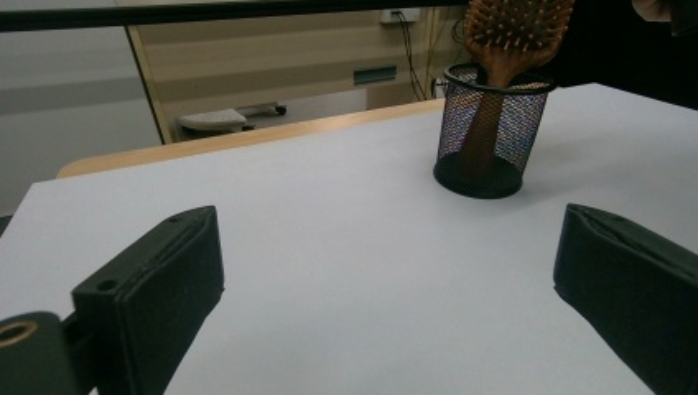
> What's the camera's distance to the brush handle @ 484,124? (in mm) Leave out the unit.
287
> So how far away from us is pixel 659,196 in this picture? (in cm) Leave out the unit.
31.6
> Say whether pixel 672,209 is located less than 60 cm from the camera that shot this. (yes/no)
yes
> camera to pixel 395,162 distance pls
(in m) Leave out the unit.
0.377
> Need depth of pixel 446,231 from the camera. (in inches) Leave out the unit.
11.0
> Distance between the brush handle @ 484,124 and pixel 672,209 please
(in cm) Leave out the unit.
17.9
